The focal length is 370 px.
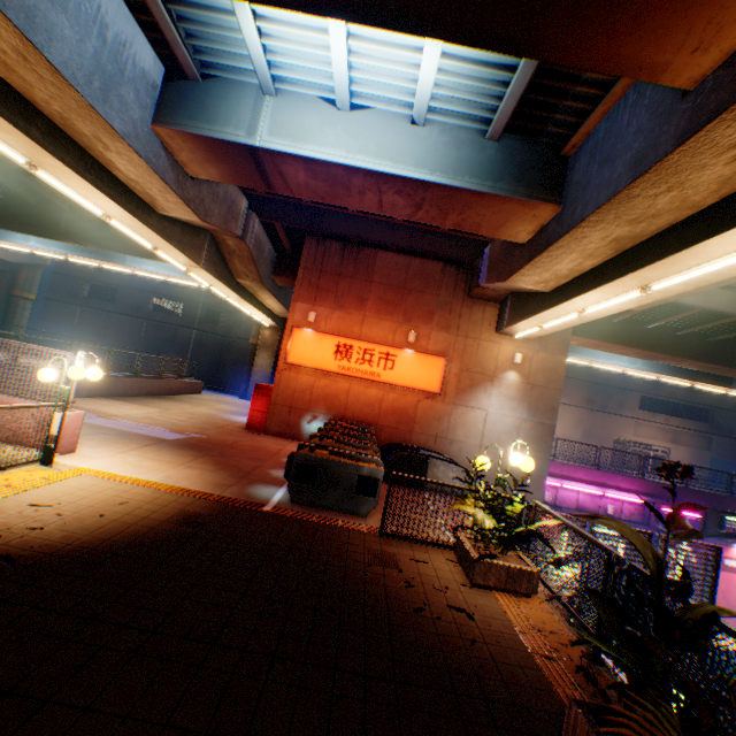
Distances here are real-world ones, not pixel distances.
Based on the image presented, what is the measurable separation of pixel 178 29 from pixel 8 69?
3.18 m

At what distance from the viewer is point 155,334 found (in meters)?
40.8

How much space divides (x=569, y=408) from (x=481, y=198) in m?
38.6

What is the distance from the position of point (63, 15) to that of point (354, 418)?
13.3 meters

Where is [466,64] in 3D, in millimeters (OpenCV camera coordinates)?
(1893, -5835, 7086)

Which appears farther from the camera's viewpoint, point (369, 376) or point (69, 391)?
point (369, 376)

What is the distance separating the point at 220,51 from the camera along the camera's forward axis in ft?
25.9

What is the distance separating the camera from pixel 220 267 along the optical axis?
1658 centimetres

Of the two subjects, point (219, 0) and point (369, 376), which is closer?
point (219, 0)

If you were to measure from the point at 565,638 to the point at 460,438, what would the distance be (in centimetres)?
1111

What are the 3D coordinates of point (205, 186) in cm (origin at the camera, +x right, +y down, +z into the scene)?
(-500, -556, 1130)

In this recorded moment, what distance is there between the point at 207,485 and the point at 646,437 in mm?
48192

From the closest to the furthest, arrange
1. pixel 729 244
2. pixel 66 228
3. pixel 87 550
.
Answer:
pixel 87 550 < pixel 729 244 < pixel 66 228

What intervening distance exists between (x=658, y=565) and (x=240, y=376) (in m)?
40.8

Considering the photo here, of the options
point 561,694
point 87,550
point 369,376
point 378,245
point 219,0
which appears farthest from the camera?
point 378,245

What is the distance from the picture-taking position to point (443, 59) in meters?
7.08

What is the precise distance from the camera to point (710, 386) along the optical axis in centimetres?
2575

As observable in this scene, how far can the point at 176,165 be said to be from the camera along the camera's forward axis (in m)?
9.70

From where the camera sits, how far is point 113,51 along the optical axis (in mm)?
7078

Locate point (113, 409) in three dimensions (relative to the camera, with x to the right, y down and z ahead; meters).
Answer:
(-9.71, 1.60, 14.03)

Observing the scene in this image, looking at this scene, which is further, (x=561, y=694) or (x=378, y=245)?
(x=378, y=245)

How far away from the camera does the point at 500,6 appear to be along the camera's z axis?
15.0 feet

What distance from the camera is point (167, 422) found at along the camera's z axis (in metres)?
13.7
